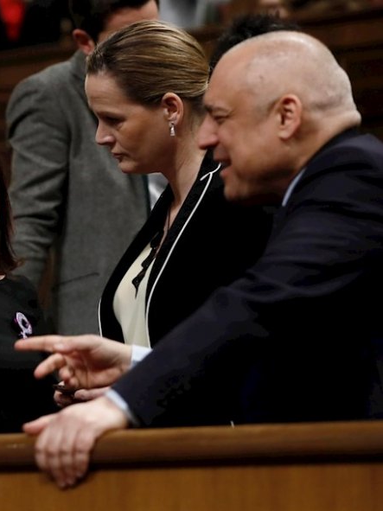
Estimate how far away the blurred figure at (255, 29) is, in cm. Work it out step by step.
Opposite edges: (208, 64), (295, 24)
Real span ≈ 22.8 cm
Apparent span = √((295 − 208)² + (64 − 24)²) = 96 px
Focal length ≈ 3100 px
Depth = focal length × real span ÷ apparent span = 3100 × 22.8 ÷ 96 = 736.2 cm
